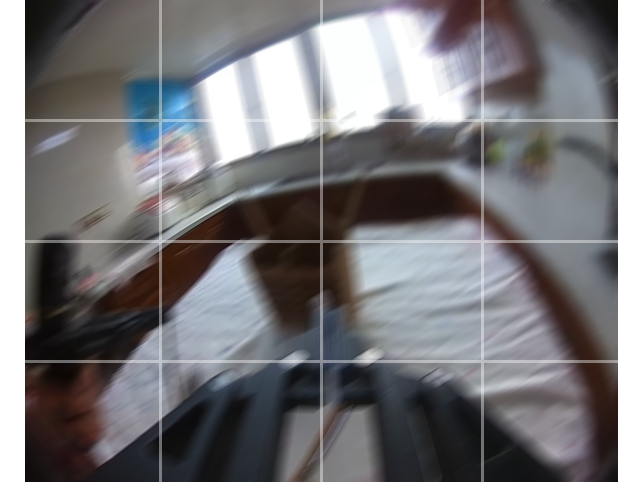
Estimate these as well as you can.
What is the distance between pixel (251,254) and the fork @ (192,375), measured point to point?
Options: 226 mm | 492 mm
226 mm
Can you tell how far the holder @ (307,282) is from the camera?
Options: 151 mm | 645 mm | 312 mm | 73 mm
312 mm
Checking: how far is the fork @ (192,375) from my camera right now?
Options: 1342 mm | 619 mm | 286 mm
286 mm
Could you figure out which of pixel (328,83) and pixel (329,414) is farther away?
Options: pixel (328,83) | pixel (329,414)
pixel (328,83)
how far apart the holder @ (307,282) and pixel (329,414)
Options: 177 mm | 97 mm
177 mm
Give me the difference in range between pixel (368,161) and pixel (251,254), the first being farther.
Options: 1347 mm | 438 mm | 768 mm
1347 mm
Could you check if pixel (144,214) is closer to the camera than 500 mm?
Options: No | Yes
No
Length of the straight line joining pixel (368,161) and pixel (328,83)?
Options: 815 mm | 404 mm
815 mm
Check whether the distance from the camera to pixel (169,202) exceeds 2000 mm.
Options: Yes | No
No
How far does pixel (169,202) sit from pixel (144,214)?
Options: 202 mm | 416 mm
202 mm
